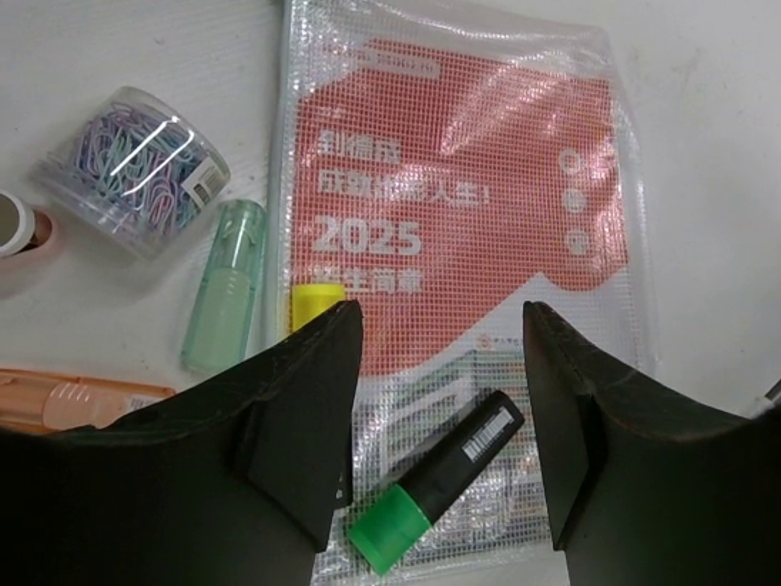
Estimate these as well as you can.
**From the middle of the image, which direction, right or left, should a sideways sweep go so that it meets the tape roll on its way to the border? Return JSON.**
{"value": "left"}

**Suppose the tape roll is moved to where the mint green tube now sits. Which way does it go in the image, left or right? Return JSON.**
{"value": "right"}

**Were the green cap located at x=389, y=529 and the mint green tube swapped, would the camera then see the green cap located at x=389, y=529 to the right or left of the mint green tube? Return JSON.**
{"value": "left"}

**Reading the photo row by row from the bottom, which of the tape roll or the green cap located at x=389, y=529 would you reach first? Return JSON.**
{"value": "the green cap"}

